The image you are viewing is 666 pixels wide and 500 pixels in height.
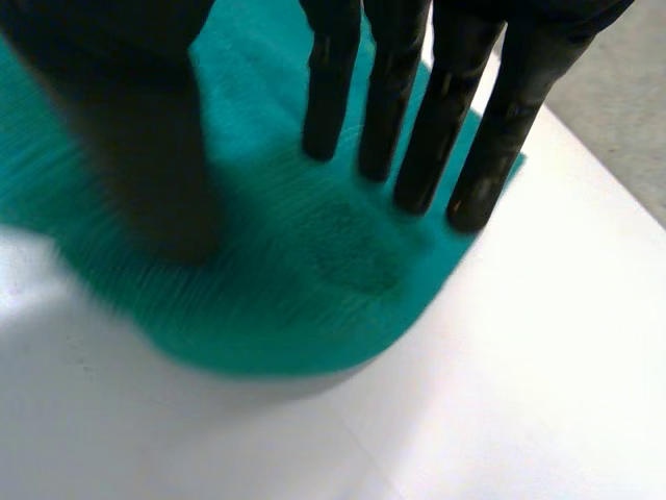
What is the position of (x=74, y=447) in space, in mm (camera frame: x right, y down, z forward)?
(-66, 52, 105)

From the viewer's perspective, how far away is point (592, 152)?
53.1 centimetres

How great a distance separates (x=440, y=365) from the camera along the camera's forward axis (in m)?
0.184

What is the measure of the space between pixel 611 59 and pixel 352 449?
558mm

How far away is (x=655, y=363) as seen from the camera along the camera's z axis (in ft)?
0.975

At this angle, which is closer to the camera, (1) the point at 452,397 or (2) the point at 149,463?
(2) the point at 149,463

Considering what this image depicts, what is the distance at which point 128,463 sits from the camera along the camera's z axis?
4.30 inches

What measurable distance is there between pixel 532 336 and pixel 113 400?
0.694ft

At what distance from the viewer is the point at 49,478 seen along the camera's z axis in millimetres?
100

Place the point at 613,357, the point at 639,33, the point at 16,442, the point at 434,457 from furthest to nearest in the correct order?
1. the point at 639,33
2. the point at 613,357
3. the point at 434,457
4. the point at 16,442

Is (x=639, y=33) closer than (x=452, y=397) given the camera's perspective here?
No

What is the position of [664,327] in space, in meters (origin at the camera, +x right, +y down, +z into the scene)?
(0.283, 0.068, 0.343)

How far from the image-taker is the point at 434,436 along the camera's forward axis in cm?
16.3

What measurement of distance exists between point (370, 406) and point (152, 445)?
0.078 metres

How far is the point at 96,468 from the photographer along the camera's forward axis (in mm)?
105

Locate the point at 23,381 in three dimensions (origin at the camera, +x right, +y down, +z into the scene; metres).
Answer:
(-0.081, 0.036, 0.108)

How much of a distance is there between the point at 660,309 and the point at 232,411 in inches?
15.66

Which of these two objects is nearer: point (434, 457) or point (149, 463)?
point (149, 463)

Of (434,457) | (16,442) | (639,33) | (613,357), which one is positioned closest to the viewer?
(16,442)

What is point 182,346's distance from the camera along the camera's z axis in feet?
0.435

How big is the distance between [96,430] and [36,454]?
0.013 metres

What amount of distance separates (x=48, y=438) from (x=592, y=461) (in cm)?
23.5

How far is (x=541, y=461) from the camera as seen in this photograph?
0.609ft
